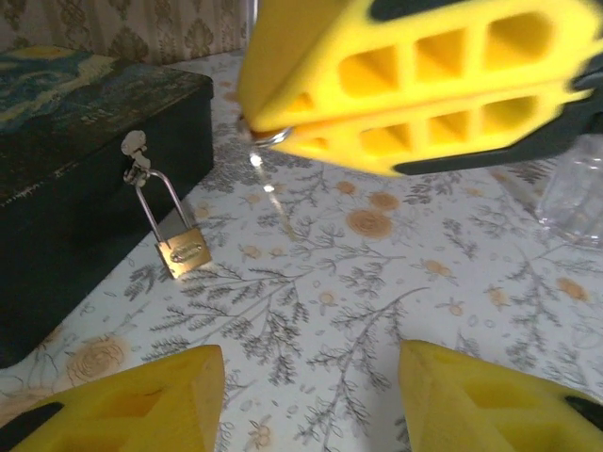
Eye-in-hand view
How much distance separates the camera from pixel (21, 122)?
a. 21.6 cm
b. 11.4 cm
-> a. 21.6 cm
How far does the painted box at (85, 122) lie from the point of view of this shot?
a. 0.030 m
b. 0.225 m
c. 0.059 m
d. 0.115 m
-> b. 0.225 m
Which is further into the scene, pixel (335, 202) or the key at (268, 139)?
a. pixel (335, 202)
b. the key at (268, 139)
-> a. pixel (335, 202)
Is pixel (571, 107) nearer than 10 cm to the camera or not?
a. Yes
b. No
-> a. Yes
